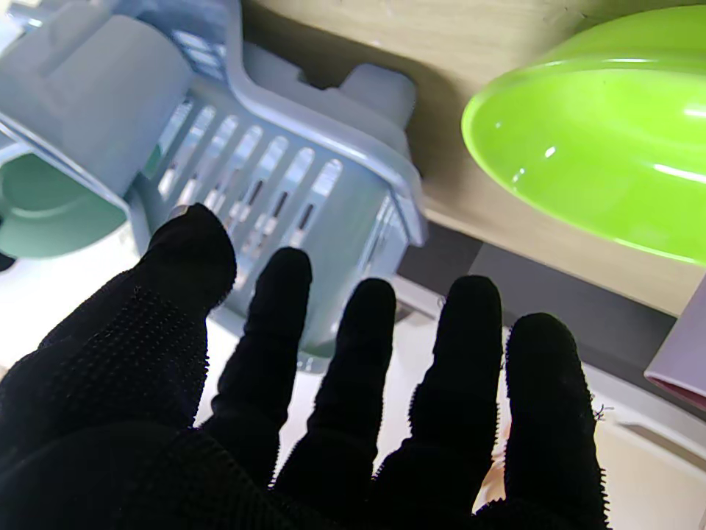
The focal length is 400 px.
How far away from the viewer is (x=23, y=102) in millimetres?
210

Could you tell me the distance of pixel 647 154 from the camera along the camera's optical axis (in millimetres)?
207

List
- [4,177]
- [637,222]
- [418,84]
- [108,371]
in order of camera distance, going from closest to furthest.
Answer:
[108,371]
[637,222]
[418,84]
[4,177]

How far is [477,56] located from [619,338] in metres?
0.442

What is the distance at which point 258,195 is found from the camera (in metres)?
0.253

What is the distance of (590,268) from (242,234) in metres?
0.396

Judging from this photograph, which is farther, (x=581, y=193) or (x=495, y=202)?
(x=495, y=202)

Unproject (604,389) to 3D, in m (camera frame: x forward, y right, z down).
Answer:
(0.511, 0.297, 0.148)

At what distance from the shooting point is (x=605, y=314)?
531 millimetres

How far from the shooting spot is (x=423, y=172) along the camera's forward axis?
0.432 m

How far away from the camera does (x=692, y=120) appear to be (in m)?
0.187

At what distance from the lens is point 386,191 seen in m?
0.269

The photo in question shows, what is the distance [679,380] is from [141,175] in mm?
332

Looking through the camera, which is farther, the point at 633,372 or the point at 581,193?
the point at 633,372

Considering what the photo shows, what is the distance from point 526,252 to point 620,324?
137mm

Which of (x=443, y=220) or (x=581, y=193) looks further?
(x=443, y=220)

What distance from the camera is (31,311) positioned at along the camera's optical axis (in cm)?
90.6

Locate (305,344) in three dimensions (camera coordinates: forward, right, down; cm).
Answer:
(23.9, -2.9, 4.8)

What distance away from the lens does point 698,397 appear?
236mm

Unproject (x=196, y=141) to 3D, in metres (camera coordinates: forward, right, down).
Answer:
(0.269, -0.108, -0.085)

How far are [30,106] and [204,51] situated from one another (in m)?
0.160

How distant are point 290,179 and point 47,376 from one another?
0.695 ft

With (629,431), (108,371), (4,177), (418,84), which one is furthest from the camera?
(629,431)
